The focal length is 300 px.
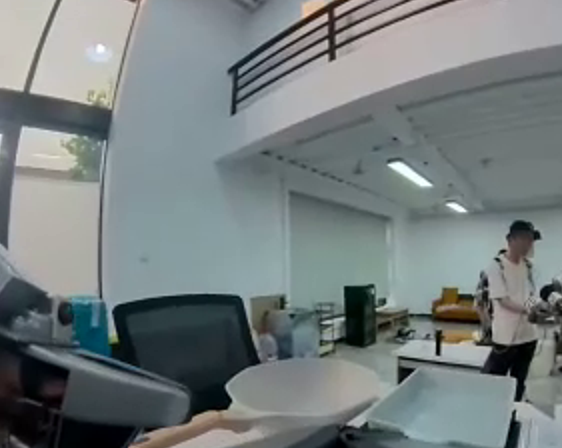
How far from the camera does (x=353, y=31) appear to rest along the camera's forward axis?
2.66 meters

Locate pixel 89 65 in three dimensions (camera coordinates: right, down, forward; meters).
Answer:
(-2.200, -1.836, 3.129)

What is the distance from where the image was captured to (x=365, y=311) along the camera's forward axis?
15.104 ft

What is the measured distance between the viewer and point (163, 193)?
3306 millimetres

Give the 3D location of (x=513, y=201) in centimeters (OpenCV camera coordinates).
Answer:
(434.9, -59.4, 473.7)

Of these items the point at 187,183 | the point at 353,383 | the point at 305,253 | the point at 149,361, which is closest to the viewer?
the point at 353,383

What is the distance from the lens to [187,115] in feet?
11.74

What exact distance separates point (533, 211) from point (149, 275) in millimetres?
6355

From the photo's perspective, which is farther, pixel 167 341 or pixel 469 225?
pixel 469 225

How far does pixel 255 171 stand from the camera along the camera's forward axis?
414.3 cm

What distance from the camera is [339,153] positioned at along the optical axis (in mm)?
4096

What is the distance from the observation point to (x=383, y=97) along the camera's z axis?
222.7 centimetres

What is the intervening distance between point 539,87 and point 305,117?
2127 millimetres

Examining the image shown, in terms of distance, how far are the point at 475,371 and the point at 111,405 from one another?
6.276ft

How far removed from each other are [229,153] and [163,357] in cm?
294.4

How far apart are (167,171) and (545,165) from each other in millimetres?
5037

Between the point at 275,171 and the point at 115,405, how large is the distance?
431.1 centimetres

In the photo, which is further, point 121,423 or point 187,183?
point 187,183

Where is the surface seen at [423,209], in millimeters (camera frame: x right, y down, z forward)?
(2964, -385, 5927)

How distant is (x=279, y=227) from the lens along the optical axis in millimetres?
4295

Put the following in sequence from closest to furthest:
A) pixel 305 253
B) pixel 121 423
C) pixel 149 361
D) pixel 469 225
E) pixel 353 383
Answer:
pixel 121 423 < pixel 353 383 < pixel 149 361 < pixel 305 253 < pixel 469 225

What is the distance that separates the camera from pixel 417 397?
390 millimetres

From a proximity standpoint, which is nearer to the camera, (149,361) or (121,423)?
(121,423)
